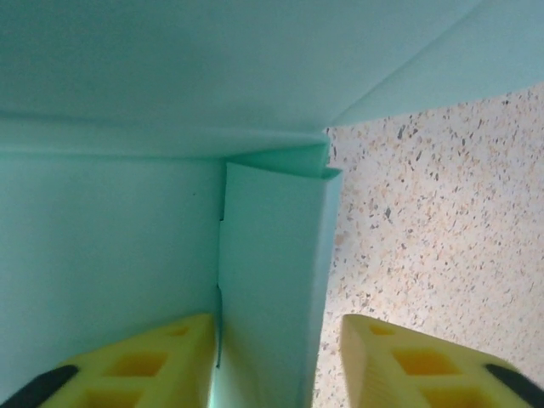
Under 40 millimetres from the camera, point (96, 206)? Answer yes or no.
no
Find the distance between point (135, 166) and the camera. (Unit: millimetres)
It's about 75 millimetres away.
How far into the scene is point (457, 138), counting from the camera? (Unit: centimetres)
Its depth is about 15.2 centimetres.
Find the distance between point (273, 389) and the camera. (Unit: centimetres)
The depth is 8.0 centimetres.
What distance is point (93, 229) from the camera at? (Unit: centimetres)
Close to 7.2 centimetres.
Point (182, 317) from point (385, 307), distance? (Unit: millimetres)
Looks like 93 millimetres.
